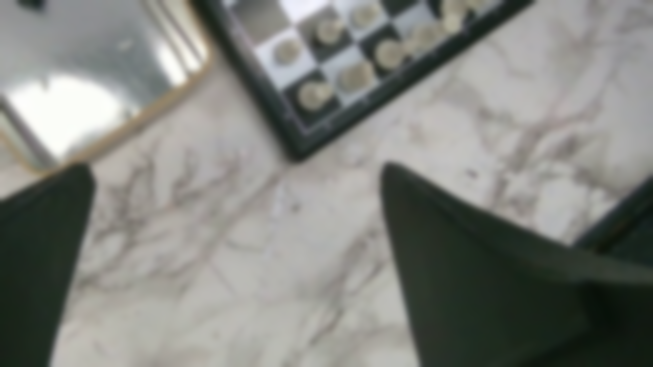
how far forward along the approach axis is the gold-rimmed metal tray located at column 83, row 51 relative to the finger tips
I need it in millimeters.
141

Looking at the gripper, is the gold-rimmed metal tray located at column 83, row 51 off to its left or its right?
left

